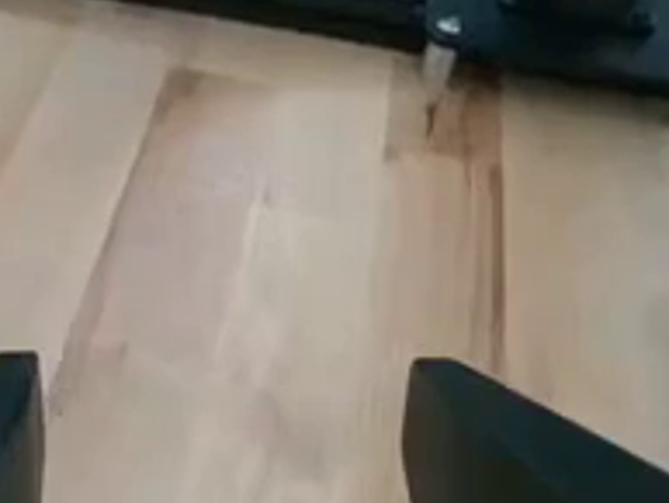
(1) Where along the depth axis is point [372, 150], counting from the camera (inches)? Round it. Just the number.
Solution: 18
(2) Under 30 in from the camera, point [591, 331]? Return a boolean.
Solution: True
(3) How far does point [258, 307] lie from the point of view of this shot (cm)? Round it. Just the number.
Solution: 38
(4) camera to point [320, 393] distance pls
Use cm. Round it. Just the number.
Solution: 35
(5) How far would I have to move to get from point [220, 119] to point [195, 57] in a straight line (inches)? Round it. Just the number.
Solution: 2
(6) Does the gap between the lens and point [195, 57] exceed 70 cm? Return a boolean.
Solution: False
